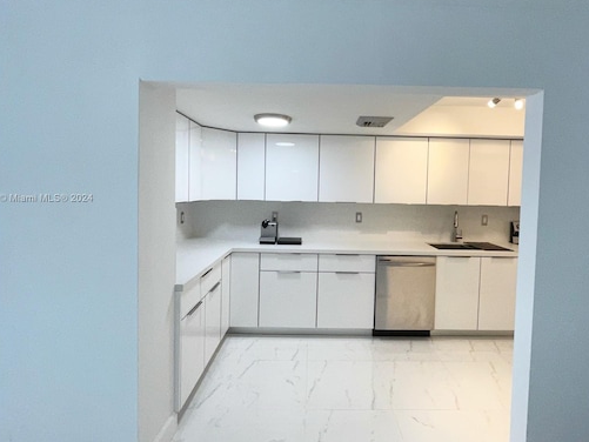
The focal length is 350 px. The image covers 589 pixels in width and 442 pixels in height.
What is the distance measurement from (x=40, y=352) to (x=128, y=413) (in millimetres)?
488

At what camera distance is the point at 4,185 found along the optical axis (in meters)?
1.66

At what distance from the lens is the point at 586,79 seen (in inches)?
59.7

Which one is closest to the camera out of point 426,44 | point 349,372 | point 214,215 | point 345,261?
point 426,44

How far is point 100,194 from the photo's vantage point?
165cm

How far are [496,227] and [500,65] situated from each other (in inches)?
114

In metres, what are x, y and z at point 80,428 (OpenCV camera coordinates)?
(-0.98, 0.95, 1.76)

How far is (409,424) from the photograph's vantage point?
88.9 inches

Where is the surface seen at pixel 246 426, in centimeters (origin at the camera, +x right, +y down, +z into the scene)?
(-29, 126, 229)

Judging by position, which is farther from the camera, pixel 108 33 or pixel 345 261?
pixel 345 261

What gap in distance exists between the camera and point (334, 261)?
3472 mm

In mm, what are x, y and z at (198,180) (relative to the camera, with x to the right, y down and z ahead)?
(-902, -396, 3388)

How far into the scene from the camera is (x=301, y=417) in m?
2.35

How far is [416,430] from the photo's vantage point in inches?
86.8

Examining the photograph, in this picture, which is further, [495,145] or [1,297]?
[495,145]

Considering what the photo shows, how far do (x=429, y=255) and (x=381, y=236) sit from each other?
2.30 ft

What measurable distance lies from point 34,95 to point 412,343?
135 inches

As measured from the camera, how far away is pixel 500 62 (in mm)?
1529

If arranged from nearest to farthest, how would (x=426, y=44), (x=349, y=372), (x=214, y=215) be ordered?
(x=426, y=44) < (x=349, y=372) < (x=214, y=215)

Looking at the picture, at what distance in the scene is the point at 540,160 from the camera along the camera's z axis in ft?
5.15

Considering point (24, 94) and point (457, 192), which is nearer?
point (24, 94)

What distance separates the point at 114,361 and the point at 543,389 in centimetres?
204

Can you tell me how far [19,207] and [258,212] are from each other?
2.55m
